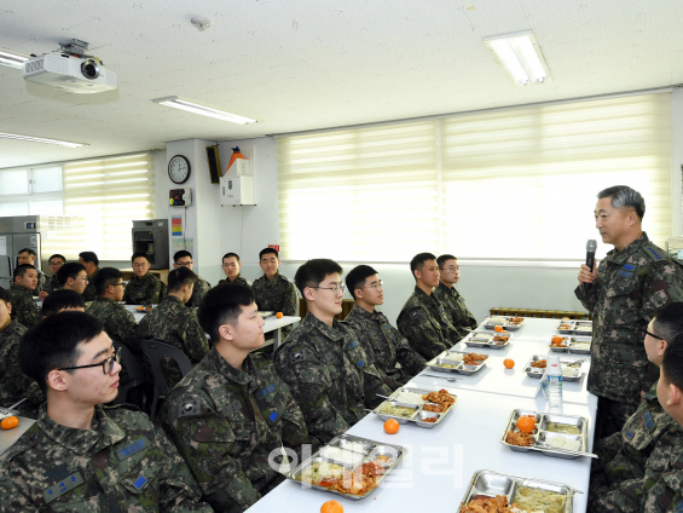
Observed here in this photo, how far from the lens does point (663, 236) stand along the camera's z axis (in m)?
4.89

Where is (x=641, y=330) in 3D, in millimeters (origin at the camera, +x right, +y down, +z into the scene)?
(1554, 385, 2377)

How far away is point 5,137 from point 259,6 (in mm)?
5738

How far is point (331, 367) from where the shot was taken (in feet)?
7.77

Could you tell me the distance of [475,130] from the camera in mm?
5717

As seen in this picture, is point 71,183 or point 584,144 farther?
point 71,183

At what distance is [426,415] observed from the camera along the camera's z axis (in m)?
2.07

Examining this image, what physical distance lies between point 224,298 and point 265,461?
0.69 m

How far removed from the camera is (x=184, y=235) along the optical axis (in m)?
7.50

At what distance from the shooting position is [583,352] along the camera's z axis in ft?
10.1

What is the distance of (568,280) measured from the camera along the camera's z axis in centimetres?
530

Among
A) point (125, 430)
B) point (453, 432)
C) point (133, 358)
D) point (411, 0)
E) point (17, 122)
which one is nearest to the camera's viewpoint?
point (125, 430)

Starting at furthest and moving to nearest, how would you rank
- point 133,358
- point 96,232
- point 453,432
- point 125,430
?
point 96,232
point 133,358
point 453,432
point 125,430

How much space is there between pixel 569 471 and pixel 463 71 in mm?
3589

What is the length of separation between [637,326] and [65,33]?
13.2 ft

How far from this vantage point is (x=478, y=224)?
5.81 metres

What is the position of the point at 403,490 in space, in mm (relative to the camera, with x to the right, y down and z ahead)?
(197, 742, 1495)

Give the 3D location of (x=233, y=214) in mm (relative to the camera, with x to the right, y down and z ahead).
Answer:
(-1709, -667, 7663)

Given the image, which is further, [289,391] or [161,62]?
[161,62]

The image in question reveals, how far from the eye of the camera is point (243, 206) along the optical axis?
7548 millimetres

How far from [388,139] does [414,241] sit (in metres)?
1.40

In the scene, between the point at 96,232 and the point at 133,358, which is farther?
the point at 96,232

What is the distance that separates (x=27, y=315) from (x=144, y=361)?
2185 millimetres
